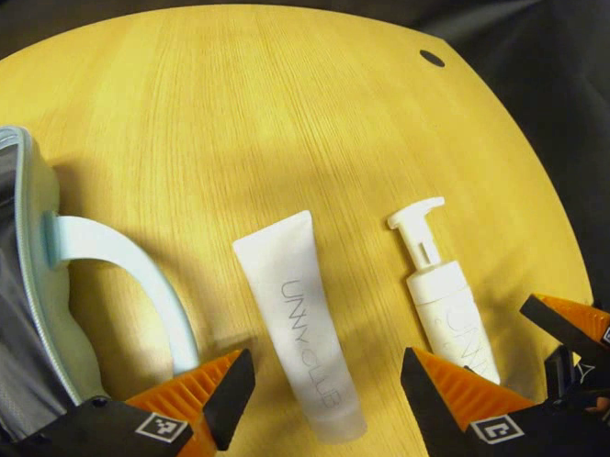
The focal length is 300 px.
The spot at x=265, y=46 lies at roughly 10.2 in from the camera.
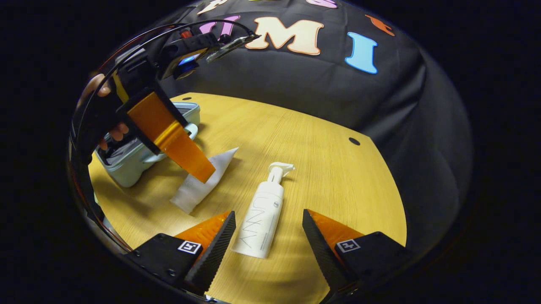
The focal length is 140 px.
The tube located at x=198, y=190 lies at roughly 7.1 in from the camera.
